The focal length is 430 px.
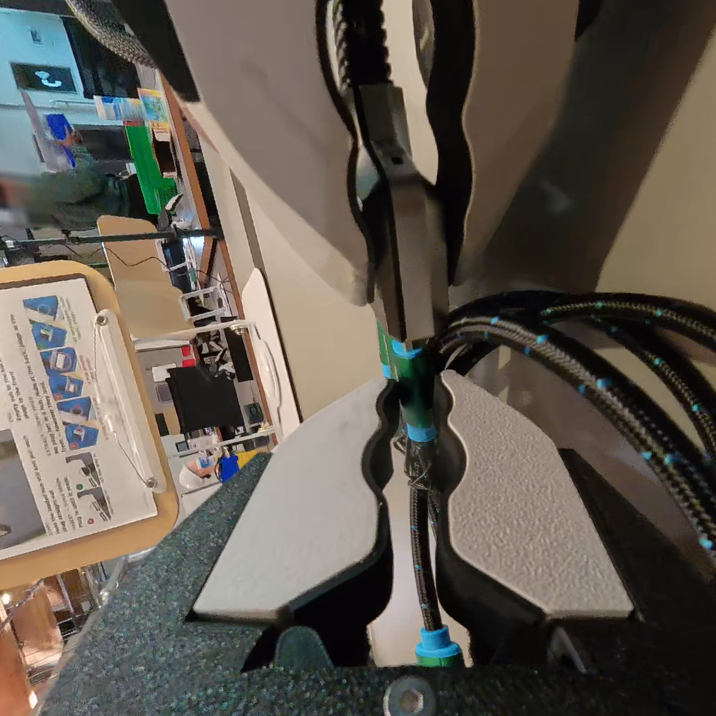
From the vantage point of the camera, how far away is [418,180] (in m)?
0.100

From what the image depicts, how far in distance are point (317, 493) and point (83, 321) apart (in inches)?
21.40

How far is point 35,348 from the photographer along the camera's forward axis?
52.7 cm

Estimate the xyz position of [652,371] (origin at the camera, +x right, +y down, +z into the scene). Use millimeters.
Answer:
(74, 4, 98)

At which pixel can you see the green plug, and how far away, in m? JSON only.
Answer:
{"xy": [409, 381], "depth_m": 0.128}

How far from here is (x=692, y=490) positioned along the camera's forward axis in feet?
0.209

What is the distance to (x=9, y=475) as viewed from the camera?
1.681 ft

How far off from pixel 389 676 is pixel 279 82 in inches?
3.56

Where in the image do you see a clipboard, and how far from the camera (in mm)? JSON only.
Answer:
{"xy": [12, 425], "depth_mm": 517}

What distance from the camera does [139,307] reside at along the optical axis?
1.818 metres

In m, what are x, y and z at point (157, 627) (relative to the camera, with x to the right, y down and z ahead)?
(-0.028, 0.039, 0.061)

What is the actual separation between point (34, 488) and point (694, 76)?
0.633 metres

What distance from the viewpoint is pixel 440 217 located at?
10.3 cm

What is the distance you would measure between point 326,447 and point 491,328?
1.87 inches

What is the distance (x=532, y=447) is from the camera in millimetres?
89

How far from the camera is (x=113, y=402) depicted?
0.536 m
